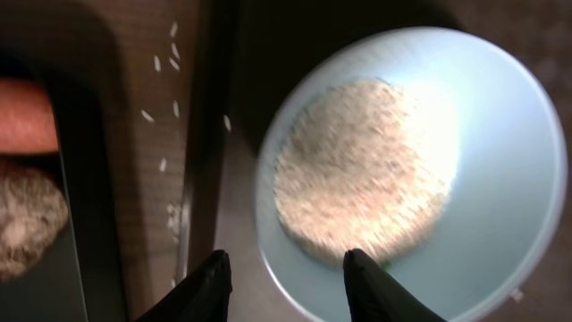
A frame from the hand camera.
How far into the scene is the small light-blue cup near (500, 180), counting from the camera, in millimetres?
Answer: 124 millimeters
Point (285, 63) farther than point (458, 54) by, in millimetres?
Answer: 33 millimeters
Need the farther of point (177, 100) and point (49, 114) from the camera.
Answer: Point (177, 100)
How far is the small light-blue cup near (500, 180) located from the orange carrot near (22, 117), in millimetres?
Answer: 189 millimeters
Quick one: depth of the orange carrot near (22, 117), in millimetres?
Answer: 102 millimeters
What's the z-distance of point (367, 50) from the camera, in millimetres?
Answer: 109 millimeters
